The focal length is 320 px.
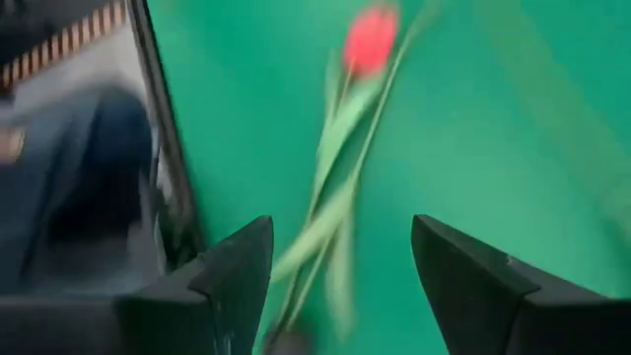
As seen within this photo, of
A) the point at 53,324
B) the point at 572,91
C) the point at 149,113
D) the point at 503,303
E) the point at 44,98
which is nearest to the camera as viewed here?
the point at 53,324

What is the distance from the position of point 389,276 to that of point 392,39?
185mm

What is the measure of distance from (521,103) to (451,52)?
6.3cm

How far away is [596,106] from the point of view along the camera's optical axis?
0.707 ft

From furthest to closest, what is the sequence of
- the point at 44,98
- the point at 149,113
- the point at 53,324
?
the point at 44,98
the point at 149,113
the point at 53,324

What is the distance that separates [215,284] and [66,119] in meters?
0.38

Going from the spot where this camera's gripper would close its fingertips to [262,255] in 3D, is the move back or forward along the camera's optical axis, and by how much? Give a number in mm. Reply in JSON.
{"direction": "back", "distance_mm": 21}

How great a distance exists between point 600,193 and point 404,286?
5.55 inches

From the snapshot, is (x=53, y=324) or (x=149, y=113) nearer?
(x=53, y=324)

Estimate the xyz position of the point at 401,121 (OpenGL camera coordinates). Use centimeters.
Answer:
(6.8, 4.1, -25.0)

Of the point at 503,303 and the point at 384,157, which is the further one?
the point at 384,157

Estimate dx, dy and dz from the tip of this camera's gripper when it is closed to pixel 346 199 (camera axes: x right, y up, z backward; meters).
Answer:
(0.015, -0.001, -0.141)

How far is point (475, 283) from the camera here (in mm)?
71

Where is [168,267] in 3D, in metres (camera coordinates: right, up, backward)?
(-0.109, -0.069, -0.238)

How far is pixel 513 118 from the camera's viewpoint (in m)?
0.23

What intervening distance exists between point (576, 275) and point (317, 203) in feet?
0.58

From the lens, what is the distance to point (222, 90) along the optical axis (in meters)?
0.30

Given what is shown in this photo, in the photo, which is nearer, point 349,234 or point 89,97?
point 349,234

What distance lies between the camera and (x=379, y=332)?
0.746 feet

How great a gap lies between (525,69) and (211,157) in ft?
0.85

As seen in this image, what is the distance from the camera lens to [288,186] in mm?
265

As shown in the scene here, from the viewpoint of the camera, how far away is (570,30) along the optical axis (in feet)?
0.75

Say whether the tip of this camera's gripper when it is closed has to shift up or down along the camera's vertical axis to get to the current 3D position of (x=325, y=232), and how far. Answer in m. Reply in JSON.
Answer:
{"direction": "down", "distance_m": 0.026}

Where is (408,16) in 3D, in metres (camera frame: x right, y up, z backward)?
(0.078, 0.131, -0.263)

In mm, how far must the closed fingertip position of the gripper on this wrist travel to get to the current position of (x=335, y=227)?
141

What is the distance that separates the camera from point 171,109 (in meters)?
0.31

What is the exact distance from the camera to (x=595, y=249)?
20.3 centimetres
